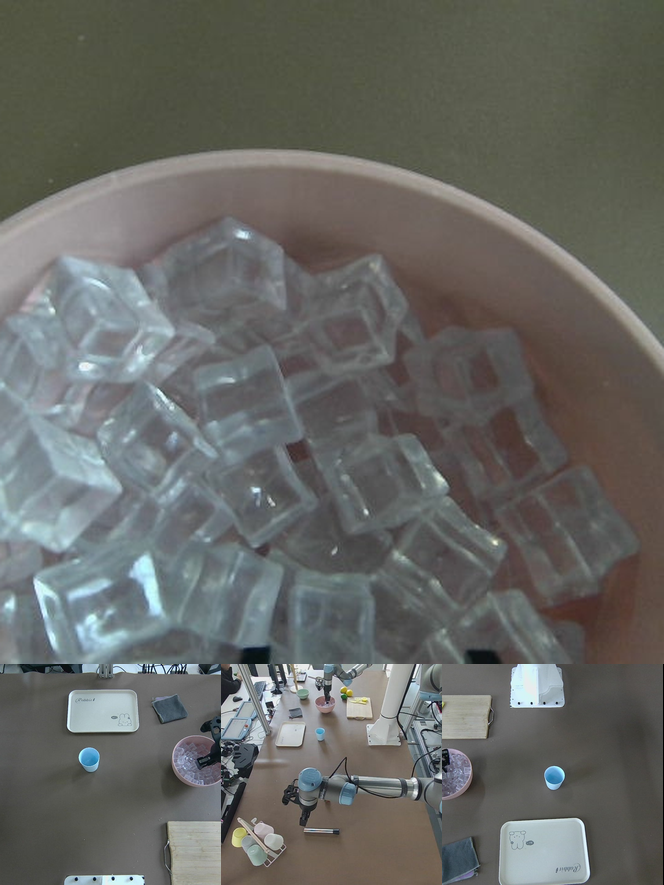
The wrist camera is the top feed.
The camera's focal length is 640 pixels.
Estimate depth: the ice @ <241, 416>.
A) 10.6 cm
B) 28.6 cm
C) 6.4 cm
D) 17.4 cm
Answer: D) 17.4 cm
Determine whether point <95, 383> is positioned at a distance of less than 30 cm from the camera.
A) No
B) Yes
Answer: B) Yes
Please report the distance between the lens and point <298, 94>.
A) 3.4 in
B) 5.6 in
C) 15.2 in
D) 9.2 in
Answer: D) 9.2 in
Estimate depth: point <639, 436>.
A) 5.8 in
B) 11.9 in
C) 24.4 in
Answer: A) 5.8 in
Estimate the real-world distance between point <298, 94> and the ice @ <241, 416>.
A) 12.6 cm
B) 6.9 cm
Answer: A) 12.6 cm
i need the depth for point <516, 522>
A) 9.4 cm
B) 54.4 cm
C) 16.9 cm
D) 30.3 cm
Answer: C) 16.9 cm
